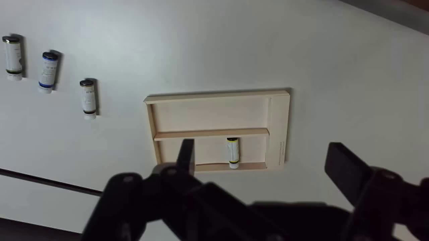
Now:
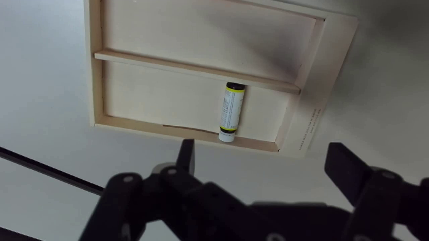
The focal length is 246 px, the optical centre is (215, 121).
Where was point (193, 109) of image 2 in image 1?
[211, 153]
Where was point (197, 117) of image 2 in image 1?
[214, 157]
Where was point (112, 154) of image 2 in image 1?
hidden
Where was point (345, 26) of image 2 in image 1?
[283, 98]
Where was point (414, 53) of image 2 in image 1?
[332, 99]
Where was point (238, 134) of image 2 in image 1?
[241, 161]
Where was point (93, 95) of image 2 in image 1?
[156, 158]
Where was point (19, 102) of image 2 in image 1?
[117, 167]
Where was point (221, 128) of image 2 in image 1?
[229, 161]
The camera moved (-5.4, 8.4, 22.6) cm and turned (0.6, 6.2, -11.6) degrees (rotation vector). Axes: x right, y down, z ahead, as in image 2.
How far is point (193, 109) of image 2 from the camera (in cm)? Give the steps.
Match in image 1: (211, 153)
Lens distortion: small
Without the rotation = (211, 153) rotated by (-0.6, -6.2, 11.6) degrees = (178, 152)
Disparity in y = 152 − 109 = 43 px
Pixels from centre = 152 − 121 = 31 px
Depth = (focal length × move down − pixels from centre × move ahead) / disparity = (246 × 8.4 − 31 × 22.6) / 43 = (2066.4 − 700.6) / 43 = 1365.8 / 43 = 31.8 cm
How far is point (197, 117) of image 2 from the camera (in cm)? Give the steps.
Match in image 1: (214, 157)
Lens distortion: small
Without the rotation = (214, 157) rotated by (-0.6, -6.2, 11.6) degrees = (180, 156)
Disparity in y = 156 − 117 = 39 px
Pixels from centre = 156 − 121 = 35 px
Depth = (focal length × move down − pixels from centre × move ahead) / disparity = (246 × 8.4 − 35 × 22.6) / 39 = (2066.4 − 791) / 39 = 1275.4 / 39 = 32.7 cm
